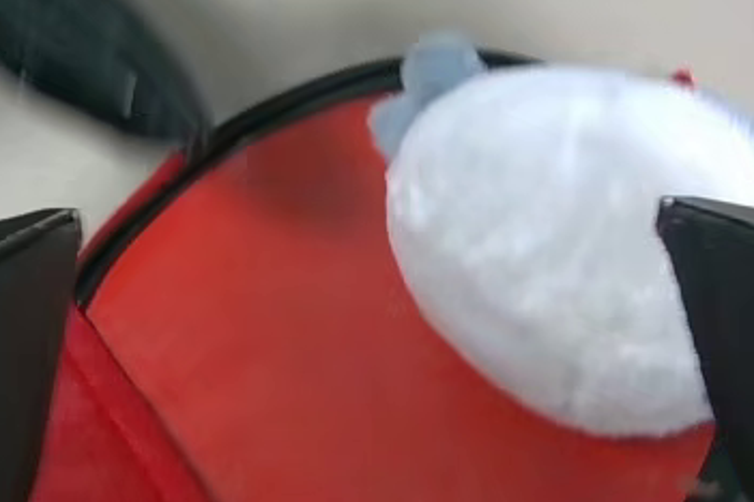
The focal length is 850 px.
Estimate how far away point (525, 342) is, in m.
0.156
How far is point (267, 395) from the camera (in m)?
0.206
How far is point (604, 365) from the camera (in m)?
0.149
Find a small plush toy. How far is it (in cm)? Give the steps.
Pixel: (531, 172)
Opposite edges: (478, 368), (652, 77)
Span in pixels = sqrt((652 - 478)^2 + (368 - 77)^2) = 339 px
Actual span ≈ 6.6 cm
Depth = focal length * actual span / span in pixels = 850 * 6.6 / 339 = 16.5 cm
